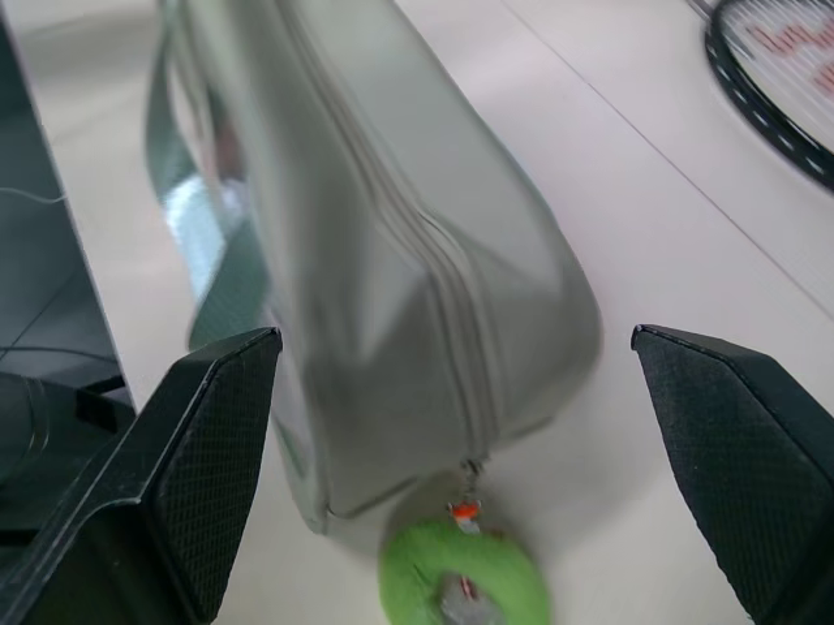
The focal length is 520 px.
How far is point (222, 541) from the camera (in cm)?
7.2
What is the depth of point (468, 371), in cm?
13.6
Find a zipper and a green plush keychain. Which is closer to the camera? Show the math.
Zipper: at (407, 220), depth ≈ 14.2 cm
Green plush keychain: at (433, 554), depth ≈ 20.5 cm
Depths: 14.2 < 20.5
Closer to the camera: zipper
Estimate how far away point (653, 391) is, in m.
0.10
